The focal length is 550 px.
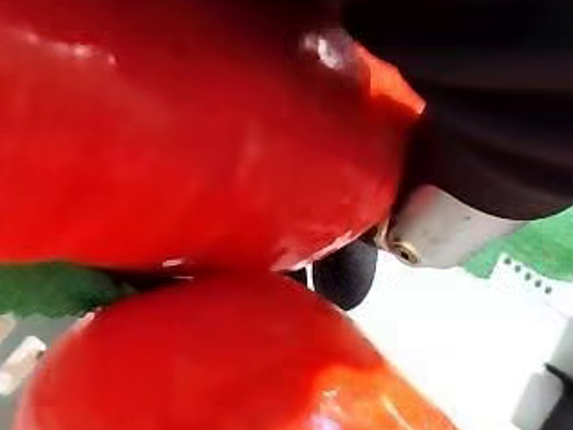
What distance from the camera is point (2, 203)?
0.059 m

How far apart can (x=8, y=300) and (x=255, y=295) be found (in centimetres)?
4.0

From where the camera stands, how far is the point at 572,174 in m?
0.069

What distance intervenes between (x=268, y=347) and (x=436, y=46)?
4.7 cm

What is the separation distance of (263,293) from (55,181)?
3.9 cm

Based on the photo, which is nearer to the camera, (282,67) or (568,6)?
(568,6)

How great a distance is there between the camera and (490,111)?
65 mm

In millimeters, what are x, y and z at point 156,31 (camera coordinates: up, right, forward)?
(20, -15, 63)

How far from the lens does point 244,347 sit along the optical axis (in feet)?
0.265

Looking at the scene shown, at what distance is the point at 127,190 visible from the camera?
0.067 metres

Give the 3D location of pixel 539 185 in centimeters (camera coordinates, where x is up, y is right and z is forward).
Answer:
(0.3, 3.2, 7.2)

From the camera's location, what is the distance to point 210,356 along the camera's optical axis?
0.079 m

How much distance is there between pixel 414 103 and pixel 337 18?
0.076 feet

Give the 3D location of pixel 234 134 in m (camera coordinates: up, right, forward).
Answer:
(0.010, -0.007, 0.073)

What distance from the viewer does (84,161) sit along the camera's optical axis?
62 millimetres

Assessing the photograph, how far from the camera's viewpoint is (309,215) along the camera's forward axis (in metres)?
0.088

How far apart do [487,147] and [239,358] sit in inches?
1.74

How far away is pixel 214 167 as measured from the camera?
73mm

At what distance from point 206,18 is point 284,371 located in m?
0.049
